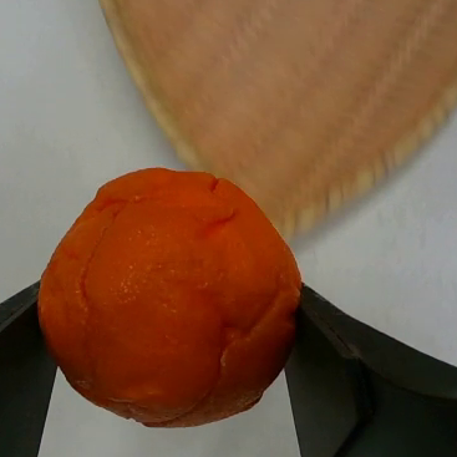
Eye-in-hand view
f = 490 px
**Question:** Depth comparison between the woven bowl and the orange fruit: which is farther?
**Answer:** The woven bowl.

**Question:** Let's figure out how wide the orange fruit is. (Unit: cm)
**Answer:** About 6.0 cm.

